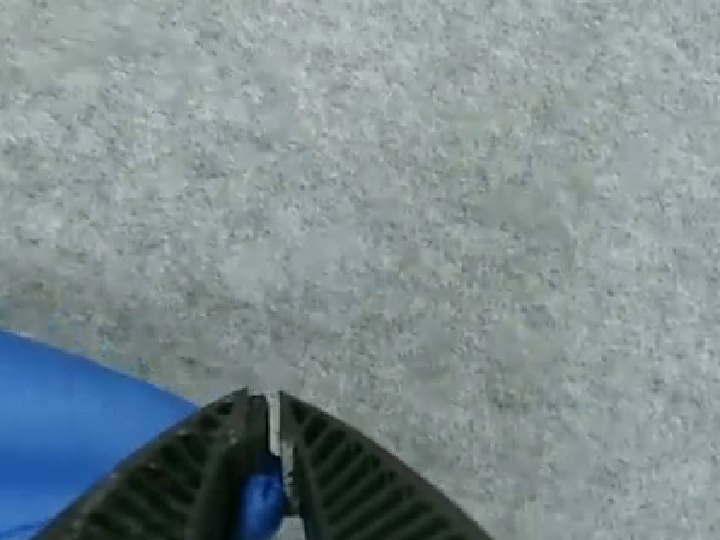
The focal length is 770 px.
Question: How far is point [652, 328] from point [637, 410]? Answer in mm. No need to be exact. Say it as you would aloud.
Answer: Twenty-eight millimetres.

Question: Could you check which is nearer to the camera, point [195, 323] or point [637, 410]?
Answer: Point [195, 323].

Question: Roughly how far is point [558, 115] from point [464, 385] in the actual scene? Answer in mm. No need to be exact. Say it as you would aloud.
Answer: Ninety-nine millimetres.

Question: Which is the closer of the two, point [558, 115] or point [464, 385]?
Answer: Point [464, 385].

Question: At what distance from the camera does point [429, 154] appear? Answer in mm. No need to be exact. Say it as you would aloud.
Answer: Two hundred forty-three millimetres.

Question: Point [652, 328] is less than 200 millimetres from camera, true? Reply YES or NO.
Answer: NO.

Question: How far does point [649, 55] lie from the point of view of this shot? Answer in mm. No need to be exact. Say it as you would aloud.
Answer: Two hundred eighty-eight millimetres.

